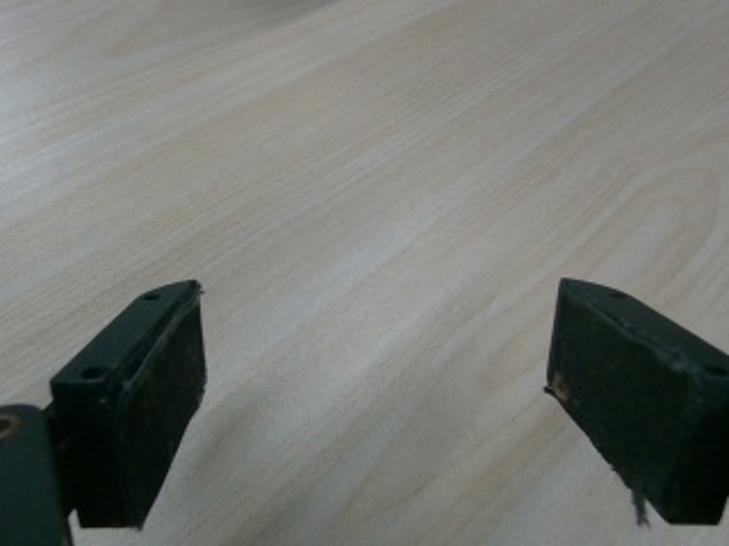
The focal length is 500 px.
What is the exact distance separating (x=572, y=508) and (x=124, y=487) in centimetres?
10.1

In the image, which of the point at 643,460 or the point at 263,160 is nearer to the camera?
the point at 643,460

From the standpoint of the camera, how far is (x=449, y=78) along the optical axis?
0.652 feet

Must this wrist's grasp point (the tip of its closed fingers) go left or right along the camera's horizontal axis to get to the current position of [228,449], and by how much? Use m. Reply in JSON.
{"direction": "left", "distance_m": 0.036}

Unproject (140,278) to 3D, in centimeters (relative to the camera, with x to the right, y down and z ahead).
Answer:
(-6.2, 0.2, 13.4)

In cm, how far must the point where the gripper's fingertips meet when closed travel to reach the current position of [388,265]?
3.5

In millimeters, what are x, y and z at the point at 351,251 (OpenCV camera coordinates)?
(-4, -6, 148)

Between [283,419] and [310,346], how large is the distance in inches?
0.80

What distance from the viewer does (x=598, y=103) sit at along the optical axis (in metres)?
0.201

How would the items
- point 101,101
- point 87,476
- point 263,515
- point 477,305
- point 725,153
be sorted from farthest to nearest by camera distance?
point 725,153
point 101,101
point 477,305
point 263,515
point 87,476

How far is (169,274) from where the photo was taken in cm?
13.6

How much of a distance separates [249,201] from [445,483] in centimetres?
9.7

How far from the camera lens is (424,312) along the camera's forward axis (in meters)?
0.140

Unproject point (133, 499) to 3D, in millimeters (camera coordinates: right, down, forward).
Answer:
(-31, 31, 65)

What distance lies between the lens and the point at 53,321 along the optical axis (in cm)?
12.4

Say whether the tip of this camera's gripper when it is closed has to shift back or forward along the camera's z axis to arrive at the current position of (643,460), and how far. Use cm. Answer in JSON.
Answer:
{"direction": "back", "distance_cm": 4.0}

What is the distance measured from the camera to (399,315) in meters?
0.139

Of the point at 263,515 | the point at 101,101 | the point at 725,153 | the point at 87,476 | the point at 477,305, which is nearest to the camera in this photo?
the point at 87,476

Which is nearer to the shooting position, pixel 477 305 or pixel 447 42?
pixel 477 305

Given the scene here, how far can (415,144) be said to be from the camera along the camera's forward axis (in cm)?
17.6

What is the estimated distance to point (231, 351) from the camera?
0.415 ft

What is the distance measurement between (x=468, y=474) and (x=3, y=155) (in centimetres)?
16.6

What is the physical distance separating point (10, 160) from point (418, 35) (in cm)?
16.3

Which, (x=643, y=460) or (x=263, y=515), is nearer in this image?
(x=643, y=460)

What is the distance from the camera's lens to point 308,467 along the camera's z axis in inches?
4.50

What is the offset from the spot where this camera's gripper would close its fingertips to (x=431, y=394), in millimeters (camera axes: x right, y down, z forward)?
(13, 24, 14)

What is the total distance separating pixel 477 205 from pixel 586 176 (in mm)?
45
